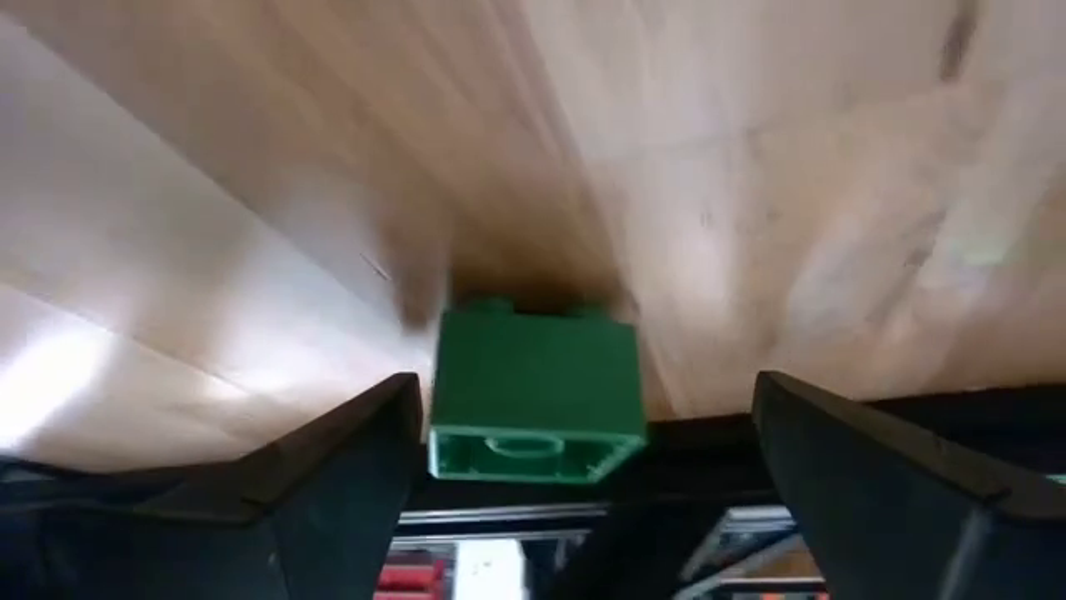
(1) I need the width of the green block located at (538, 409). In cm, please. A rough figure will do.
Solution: About 3cm.
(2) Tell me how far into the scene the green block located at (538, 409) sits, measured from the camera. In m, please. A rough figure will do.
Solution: About 0.08m.
